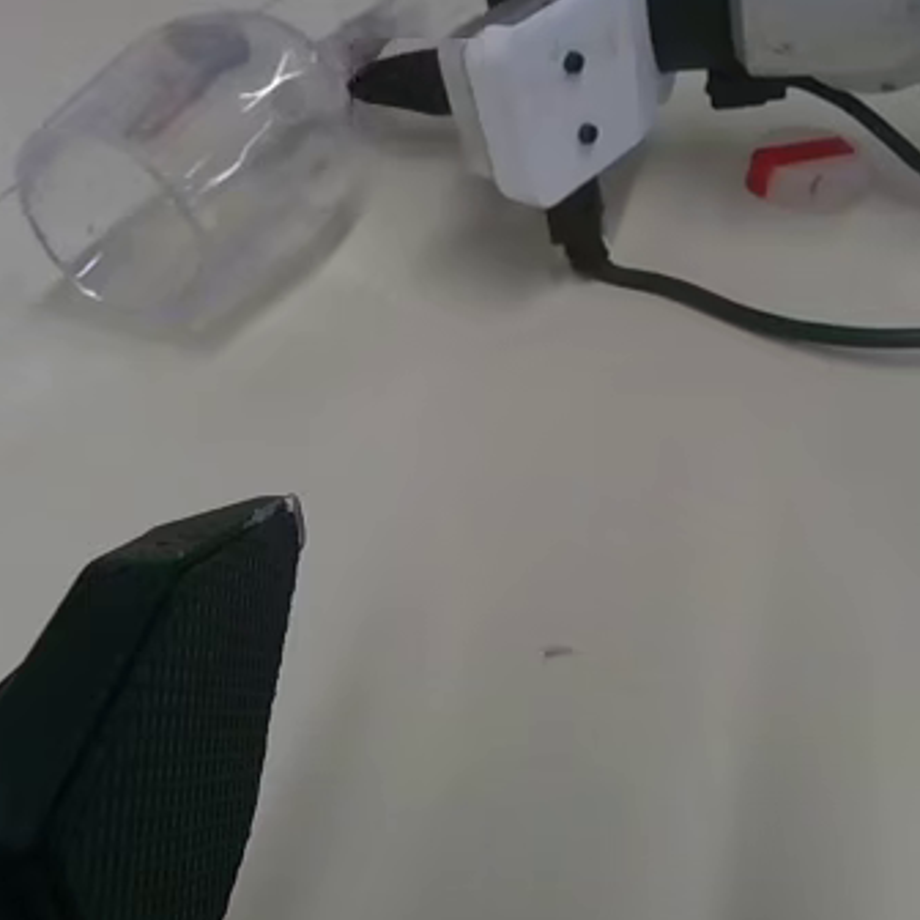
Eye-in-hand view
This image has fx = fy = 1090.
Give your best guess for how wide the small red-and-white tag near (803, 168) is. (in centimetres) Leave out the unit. 2.4
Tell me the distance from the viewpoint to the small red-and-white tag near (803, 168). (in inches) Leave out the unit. 13.7
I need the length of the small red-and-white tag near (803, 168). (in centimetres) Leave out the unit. 4.0
